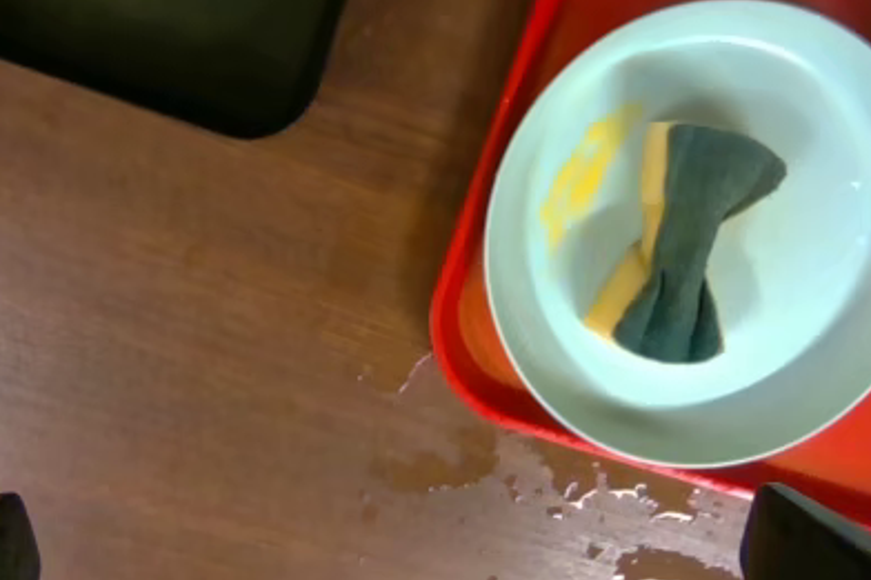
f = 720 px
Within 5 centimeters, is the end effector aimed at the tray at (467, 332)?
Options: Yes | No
No
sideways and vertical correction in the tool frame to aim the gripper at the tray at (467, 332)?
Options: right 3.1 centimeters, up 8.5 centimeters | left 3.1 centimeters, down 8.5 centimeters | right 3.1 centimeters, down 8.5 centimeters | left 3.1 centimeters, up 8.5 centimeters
right 3.1 centimeters, down 8.5 centimeters
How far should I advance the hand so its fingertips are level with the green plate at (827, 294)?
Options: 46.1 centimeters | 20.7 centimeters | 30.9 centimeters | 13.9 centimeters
20.7 centimeters
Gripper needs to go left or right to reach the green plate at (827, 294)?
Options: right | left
right
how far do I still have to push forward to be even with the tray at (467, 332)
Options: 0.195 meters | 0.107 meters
0.195 meters
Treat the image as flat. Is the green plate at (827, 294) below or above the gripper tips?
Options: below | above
above
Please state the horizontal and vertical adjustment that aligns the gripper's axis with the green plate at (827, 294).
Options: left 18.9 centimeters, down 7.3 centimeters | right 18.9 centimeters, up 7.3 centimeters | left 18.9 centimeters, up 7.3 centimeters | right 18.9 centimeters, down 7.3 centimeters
right 18.9 centimeters, down 7.3 centimeters
